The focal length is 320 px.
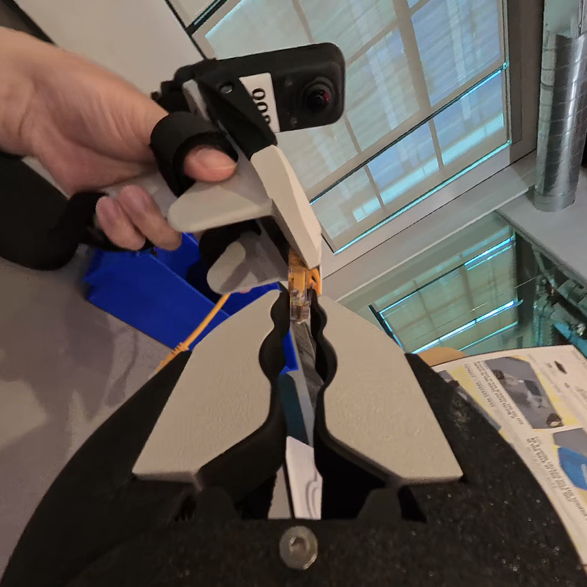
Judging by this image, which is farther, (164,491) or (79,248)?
(79,248)

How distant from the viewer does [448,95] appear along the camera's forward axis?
2.99 meters

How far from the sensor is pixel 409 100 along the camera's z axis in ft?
9.69

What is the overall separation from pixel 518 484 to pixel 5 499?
0.953 feet

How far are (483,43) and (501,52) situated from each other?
0.678 ft

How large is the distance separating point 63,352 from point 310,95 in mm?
297

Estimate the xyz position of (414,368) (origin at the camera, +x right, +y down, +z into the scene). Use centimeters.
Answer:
(3.4, 2.1, 8.6)

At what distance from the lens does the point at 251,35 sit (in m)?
2.44

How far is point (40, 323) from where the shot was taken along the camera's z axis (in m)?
0.29

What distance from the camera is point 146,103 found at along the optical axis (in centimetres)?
16.9

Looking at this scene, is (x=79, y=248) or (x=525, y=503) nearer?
(x=525, y=503)

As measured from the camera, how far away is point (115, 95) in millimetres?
166

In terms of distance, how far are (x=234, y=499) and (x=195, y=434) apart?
1.7 cm

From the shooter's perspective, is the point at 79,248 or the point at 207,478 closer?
the point at 207,478

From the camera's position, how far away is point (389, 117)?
9.858ft

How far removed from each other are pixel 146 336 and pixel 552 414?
1.914ft

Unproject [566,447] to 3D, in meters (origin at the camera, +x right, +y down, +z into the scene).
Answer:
(0.377, 0.216, 0.416)

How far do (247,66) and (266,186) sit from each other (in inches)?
4.78

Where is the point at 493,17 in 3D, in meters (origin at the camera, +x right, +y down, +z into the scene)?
(1.552, -2.109, 2.692)

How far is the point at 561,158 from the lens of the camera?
270.6cm

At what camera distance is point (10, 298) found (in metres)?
0.28
